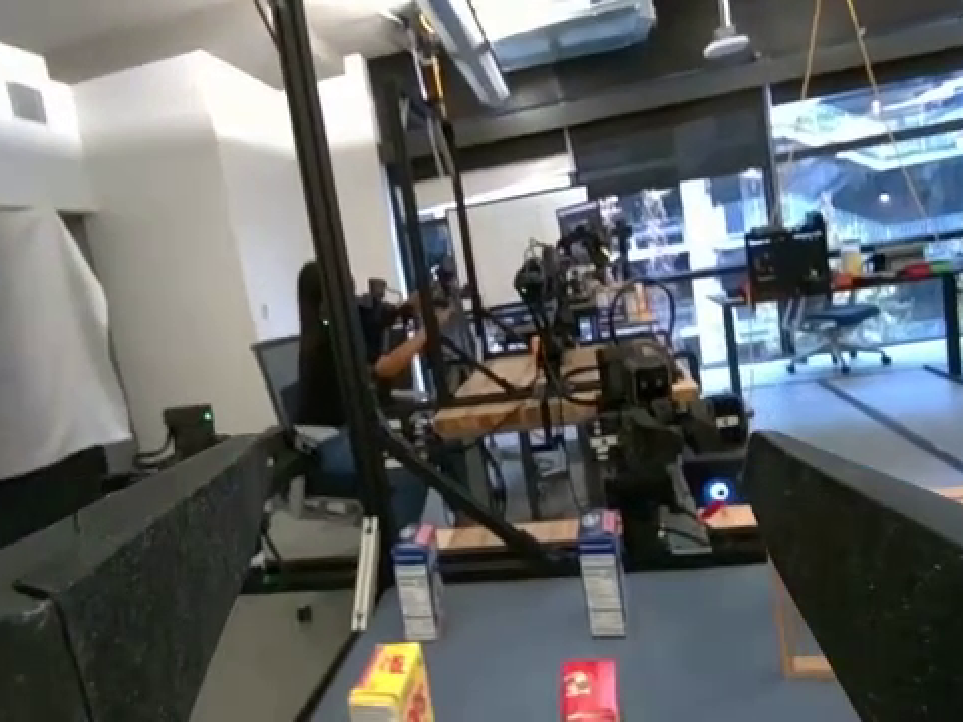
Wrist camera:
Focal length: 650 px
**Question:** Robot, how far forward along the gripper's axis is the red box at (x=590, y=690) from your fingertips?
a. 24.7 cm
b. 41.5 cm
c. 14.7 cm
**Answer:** a

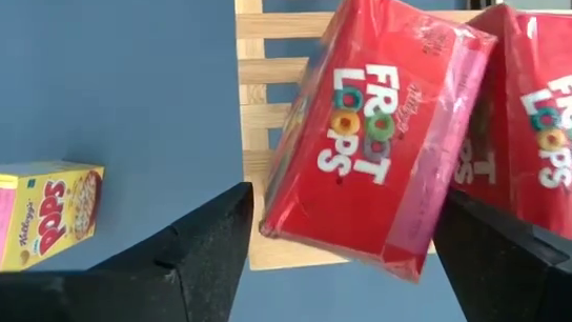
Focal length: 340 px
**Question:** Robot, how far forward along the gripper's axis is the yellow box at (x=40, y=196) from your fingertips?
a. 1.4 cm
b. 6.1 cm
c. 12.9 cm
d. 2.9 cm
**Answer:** c

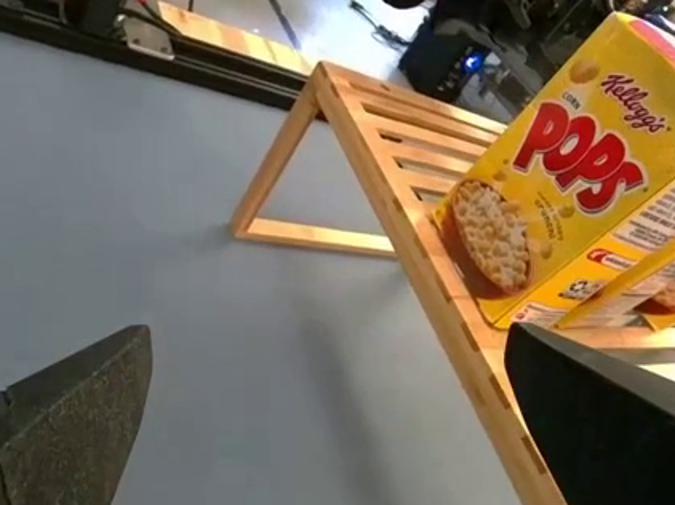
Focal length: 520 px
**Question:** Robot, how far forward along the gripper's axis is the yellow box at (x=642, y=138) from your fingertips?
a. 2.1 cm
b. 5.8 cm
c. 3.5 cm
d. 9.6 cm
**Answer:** d

